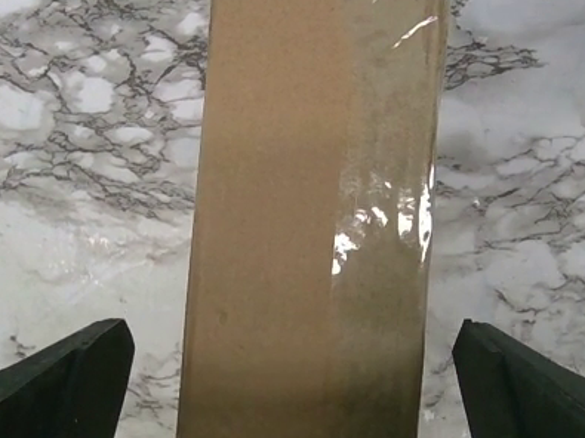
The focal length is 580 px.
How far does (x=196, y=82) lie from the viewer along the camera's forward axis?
339mm

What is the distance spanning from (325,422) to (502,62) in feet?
0.868

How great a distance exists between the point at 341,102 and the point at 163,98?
0.702 feet

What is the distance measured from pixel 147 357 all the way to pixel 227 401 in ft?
0.651

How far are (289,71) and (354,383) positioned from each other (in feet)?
0.260

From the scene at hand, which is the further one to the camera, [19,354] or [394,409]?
[19,354]

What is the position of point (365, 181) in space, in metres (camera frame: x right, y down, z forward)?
(0.018, -0.009, 0.144)

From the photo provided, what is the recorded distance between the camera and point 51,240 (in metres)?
0.334

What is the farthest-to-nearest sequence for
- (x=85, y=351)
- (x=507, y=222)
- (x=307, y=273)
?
(x=507, y=222)
(x=307, y=273)
(x=85, y=351)

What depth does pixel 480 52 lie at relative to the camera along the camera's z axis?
335mm

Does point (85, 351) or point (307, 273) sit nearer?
point (85, 351)

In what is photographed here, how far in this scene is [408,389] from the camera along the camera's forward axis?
0.138 m

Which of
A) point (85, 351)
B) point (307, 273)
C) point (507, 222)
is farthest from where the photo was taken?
point (507, 222)

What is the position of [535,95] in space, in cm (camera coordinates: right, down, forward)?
(13.9, -7.1, 33.1)

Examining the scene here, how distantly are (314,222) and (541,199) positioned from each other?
0.227 metres

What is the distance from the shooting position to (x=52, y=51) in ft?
1.130

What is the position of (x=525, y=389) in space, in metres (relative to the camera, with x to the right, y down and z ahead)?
(0.043, 0.032, 0.104)

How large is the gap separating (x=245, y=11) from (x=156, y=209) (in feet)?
0.652

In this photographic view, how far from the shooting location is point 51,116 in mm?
341

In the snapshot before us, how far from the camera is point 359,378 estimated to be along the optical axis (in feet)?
0.457

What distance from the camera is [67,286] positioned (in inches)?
13.05

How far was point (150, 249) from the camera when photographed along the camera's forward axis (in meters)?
0.331

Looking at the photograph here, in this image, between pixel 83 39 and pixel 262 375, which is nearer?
pixel 262 375
